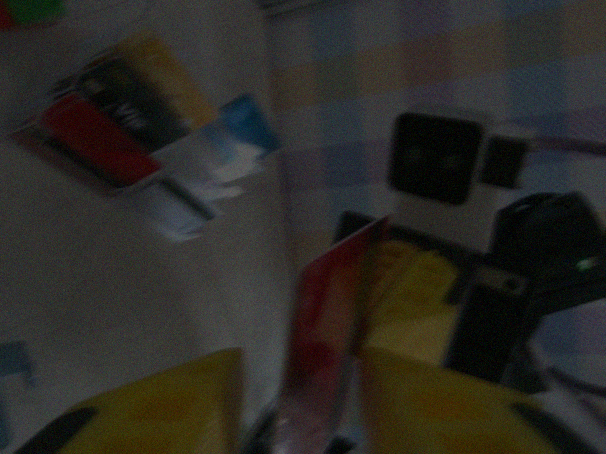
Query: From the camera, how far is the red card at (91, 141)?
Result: around 270 mm
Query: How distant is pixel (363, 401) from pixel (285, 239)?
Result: around 666 mm
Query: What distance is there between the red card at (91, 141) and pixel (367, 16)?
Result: around 643 mm
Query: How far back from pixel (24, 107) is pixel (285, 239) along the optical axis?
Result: around 493 mm
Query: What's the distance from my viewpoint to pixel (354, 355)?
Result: around 122 mm
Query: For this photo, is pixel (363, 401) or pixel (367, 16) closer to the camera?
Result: pixel (363, 401)
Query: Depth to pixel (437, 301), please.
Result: around 136 mm
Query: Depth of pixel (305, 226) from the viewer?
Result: around 805 mm
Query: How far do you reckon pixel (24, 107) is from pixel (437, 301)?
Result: around 290 mm
